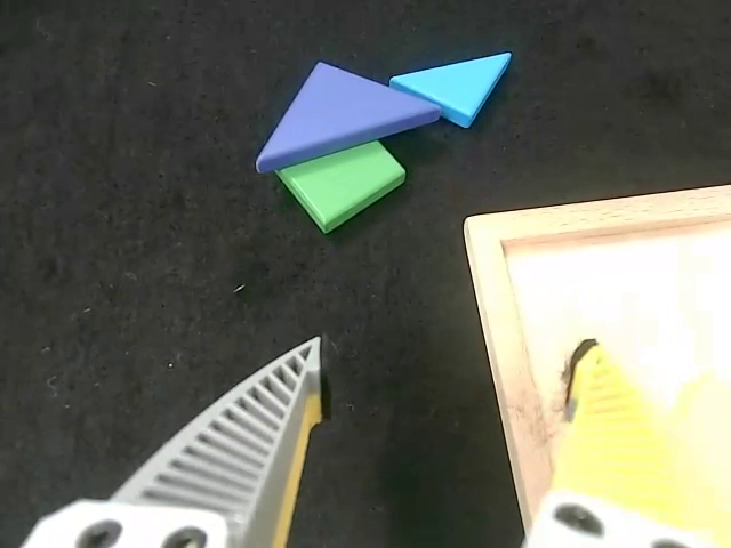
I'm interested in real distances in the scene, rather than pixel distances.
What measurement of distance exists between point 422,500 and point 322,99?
13.1 cm

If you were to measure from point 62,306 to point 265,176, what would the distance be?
8.1 cm

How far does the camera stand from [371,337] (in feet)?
0.548

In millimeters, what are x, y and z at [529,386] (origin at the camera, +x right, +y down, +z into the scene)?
(53, 36, 156)

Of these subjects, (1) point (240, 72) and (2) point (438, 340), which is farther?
(1) point (240, 72)

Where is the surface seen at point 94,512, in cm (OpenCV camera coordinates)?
(-3.5, 3.3, 7.1)

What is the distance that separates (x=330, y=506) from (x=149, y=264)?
0.321 ft

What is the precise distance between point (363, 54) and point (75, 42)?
4.57 inches

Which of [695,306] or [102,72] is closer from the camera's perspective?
[695,306]

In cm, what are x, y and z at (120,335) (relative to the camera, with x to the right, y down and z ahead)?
(-7.5, 2.2, 16.9)

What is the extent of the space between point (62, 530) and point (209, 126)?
0.510 feet

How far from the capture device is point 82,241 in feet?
0.592

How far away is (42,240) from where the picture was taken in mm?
181

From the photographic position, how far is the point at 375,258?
17.6 cm

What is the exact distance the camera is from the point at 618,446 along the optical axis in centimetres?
9.4

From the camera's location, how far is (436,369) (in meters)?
0.163

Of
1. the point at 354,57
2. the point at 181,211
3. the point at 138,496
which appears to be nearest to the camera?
the point at 138,496

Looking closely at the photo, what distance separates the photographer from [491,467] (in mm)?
154

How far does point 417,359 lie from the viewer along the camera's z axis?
0.164 m

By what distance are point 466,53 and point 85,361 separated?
0.176 m

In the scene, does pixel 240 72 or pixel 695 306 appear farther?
pixel 240 72

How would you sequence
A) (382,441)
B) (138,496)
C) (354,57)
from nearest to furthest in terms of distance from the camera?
(138,496) → (382,441) → (354,57)

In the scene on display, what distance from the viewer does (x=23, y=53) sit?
20.9 centimetres
